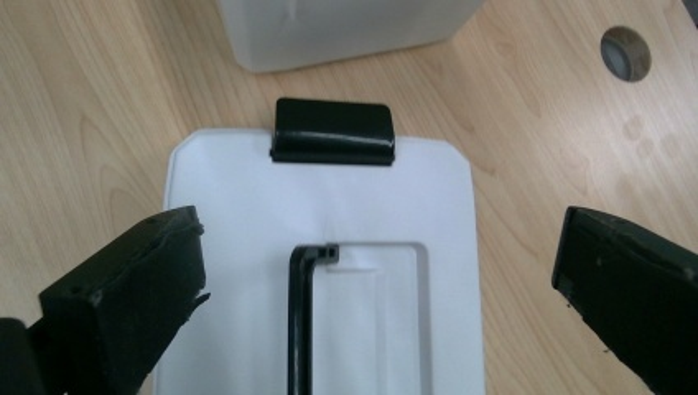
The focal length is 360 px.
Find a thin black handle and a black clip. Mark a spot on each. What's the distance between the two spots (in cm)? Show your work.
Thin black handle: at (302, 321), depth: about 18.3 cm
Black clip: at (331, 130), depth: about 19.8 cm
Difference in the image plane: about 10.1 cm
Depth difference = 19.8 - 18.3 = 1.5 cm
Distance = sqrt(difference in the image plane^2 + depth difference^2) = sqrt(10.1^2 + 1.5^2) = 10.2 cm
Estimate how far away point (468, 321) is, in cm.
22.4
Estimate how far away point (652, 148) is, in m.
0.28
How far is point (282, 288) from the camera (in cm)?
20.0
